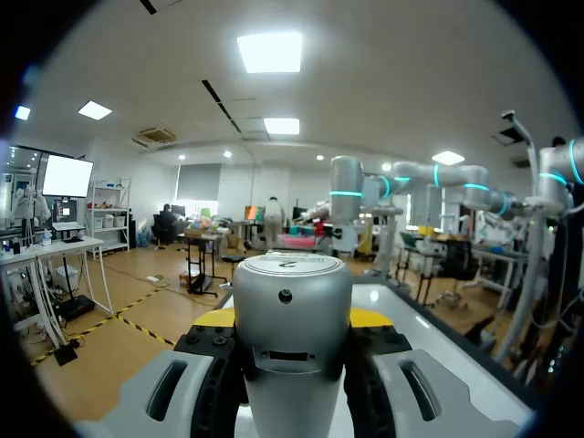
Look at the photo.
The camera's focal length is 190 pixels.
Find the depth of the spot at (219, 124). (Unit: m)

3.01

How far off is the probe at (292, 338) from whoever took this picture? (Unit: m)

0.07

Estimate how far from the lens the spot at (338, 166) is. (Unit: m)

0.54

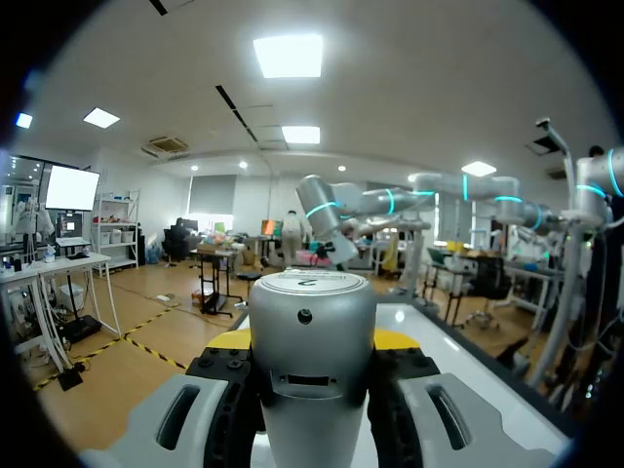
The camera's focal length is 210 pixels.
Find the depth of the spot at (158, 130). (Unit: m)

2.31

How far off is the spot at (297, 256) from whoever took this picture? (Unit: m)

1.85

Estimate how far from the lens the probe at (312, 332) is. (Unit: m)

0.07

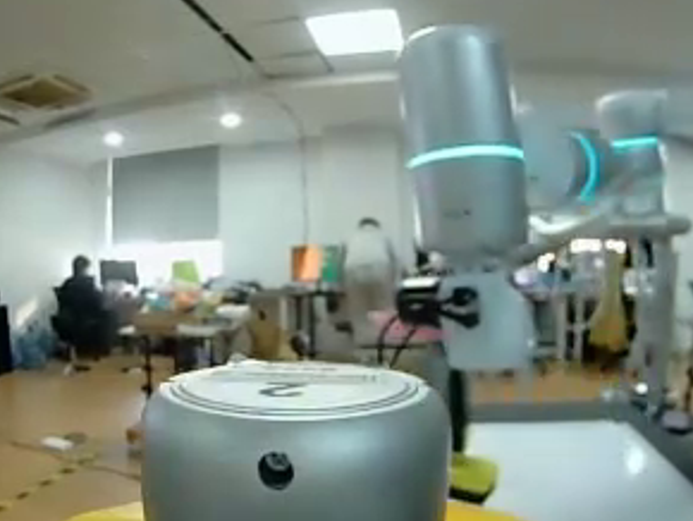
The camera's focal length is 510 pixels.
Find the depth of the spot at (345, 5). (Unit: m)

2.95

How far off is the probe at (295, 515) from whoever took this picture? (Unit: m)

0.06

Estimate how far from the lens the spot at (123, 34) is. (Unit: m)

2.94

